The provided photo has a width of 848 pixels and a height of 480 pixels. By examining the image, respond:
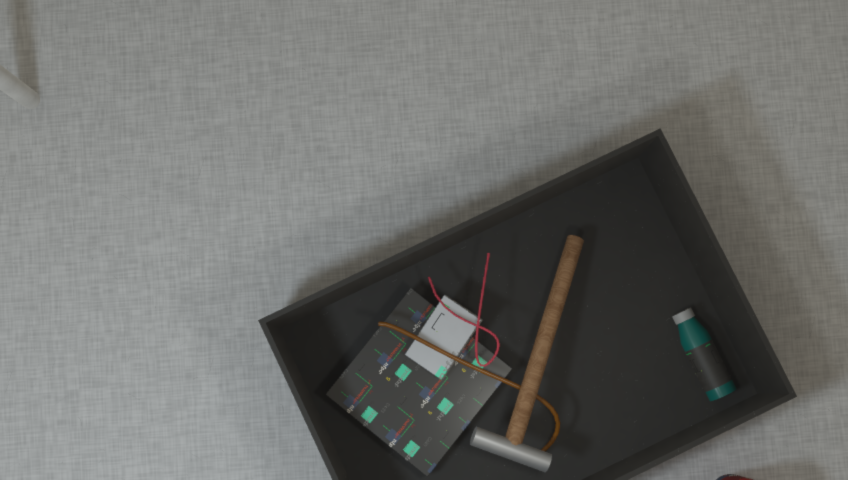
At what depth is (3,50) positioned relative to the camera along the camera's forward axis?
1954 mm

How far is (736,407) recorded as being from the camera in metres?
1.850

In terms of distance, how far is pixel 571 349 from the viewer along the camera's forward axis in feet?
6.235

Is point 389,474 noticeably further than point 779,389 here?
Yes

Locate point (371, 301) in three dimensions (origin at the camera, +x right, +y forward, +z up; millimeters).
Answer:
(-77, 1908, -90)

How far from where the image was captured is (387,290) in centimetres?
191.0

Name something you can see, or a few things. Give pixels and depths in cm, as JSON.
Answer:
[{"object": "box", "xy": [443, 337], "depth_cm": 183.0}]

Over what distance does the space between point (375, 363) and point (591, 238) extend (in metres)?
0.367

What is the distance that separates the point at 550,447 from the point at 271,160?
586mm

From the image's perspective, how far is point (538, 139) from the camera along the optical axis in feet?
6.361

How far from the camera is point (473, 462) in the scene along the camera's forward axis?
1882mm

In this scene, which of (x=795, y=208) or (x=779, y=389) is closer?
(x=779, y=389)

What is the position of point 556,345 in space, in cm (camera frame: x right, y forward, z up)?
(19.3, 190.1, -15.3)

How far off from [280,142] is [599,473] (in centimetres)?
66.8

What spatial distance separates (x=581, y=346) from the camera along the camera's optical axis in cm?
190.1

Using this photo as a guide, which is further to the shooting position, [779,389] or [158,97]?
[158,97]

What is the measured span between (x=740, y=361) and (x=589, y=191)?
33.0 cm

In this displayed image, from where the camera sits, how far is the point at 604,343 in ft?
6.238
